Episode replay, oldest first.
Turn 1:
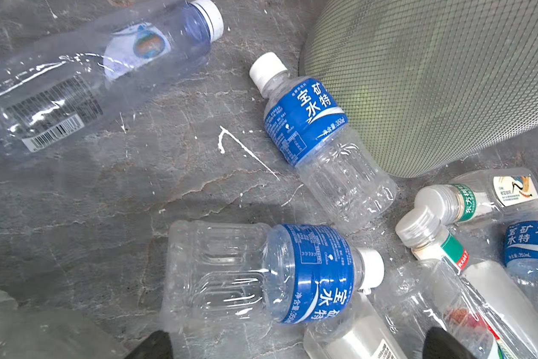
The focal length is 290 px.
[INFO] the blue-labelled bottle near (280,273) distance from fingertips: 0.087 m.
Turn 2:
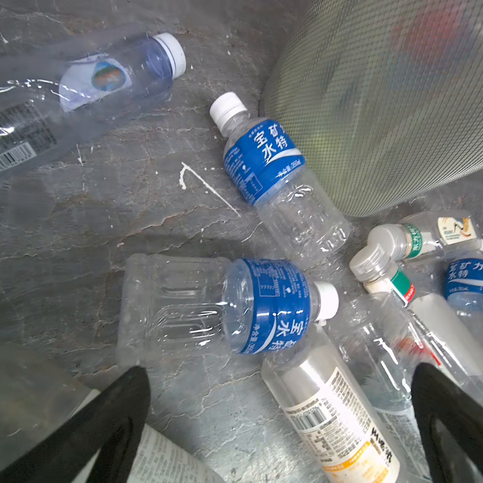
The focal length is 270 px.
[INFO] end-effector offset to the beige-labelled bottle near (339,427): 0.041 m right, 0.111 m down and 0.049 m forward.
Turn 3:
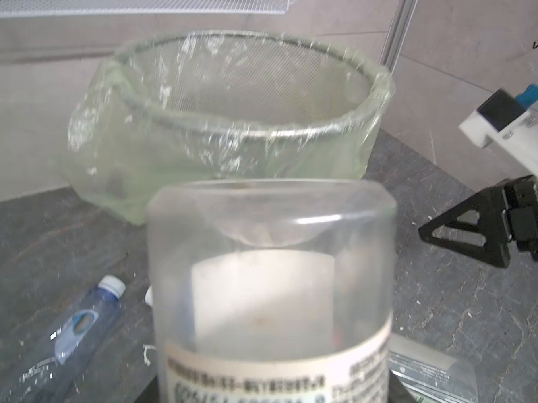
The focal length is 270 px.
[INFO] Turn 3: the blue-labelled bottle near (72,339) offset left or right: 0.255 m left.
